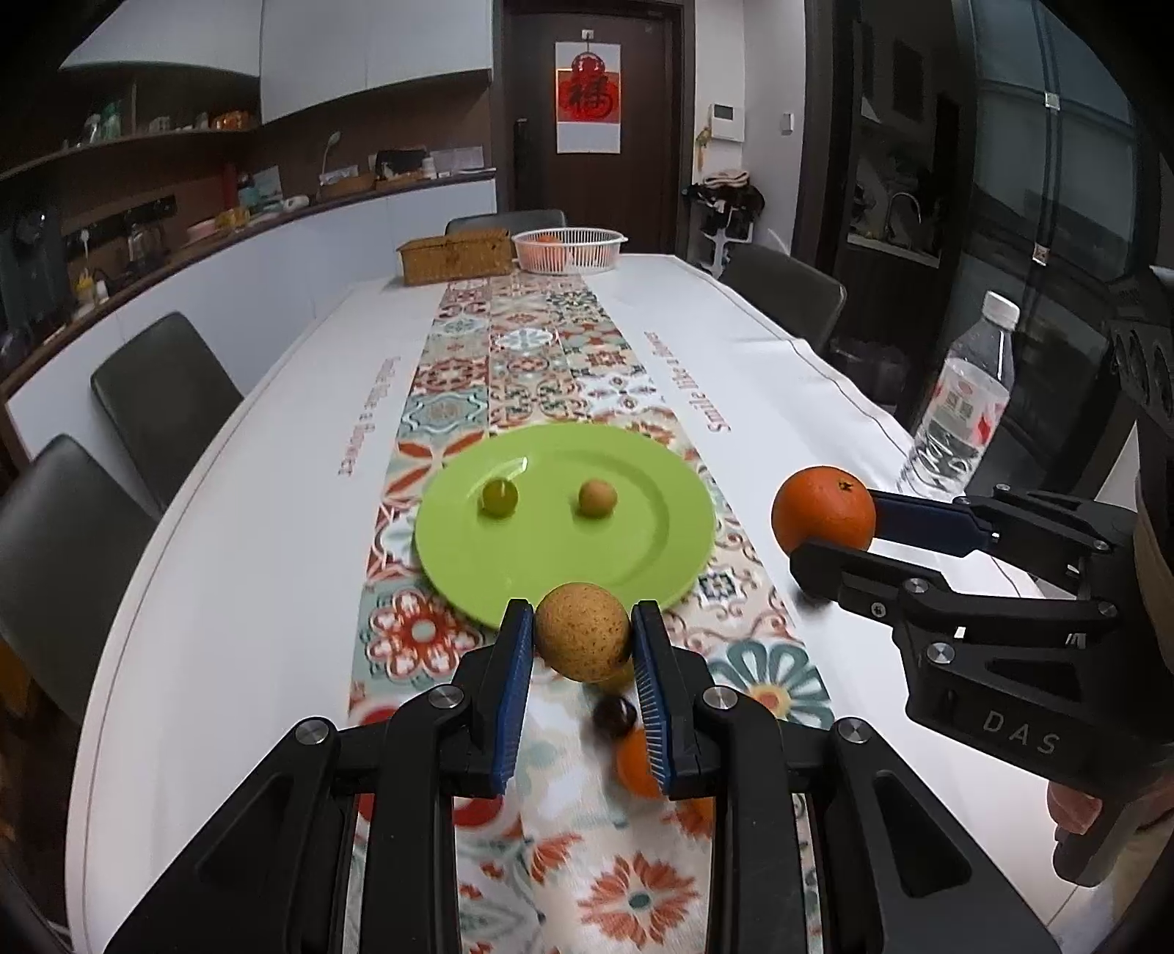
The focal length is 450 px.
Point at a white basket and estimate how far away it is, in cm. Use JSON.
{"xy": [544, 249], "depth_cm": 88.6}
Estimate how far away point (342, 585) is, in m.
0.296
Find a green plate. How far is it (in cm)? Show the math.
Pixel: (646, 551)
Edges: (415, 538), (711, 501)
Span in pixels = sqrt((711 - 415)^2 + (538 - 501)^2) = 298 px
Real span ≈ 21.8 cm
Depth = focal length * real span / span in pixels = 450 * 21.8 / 298 = 32.9 cm
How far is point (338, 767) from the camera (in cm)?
6.1
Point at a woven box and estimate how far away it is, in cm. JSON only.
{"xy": [462, 253], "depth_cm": 87.5}
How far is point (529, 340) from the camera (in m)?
0.615
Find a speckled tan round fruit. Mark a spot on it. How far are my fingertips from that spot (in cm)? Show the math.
Where the fingertips would meet: pixel (581, 616), depth ≈ 13.1 cm
Speckled tan round fruit: pixel (580, 624), depth ≈ 10.6 cm
Forward = object depth - fingertip depth = 10.6 - 13.1 = -2.5 cm
Right of the fingertips ≈ 0.0 cm
Down from the fingertips ≈ -0.4 cm
Distance = sqrt(forward^2 + right^2 + down^2) = sqrt((-2.5)^2 + 0.0^2 + (-0.4)^2) = 2.5 cm
